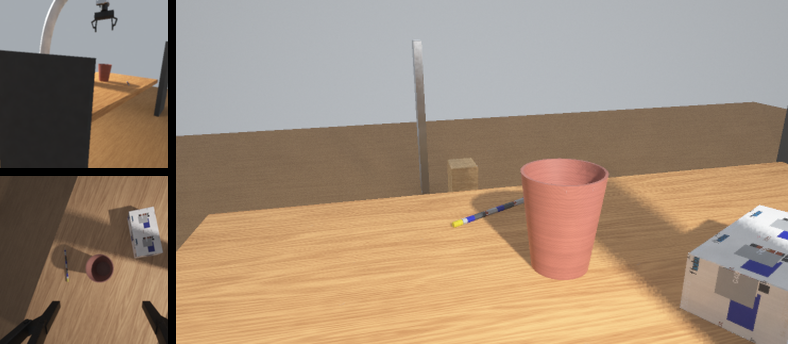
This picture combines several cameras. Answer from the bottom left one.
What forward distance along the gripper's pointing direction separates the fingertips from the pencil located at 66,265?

around 33.6 cm

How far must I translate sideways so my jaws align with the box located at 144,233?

right: 15.0 cm

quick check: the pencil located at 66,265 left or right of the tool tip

left

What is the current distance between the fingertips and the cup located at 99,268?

around 32.6 cm

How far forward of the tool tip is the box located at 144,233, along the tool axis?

around 29.2 cm

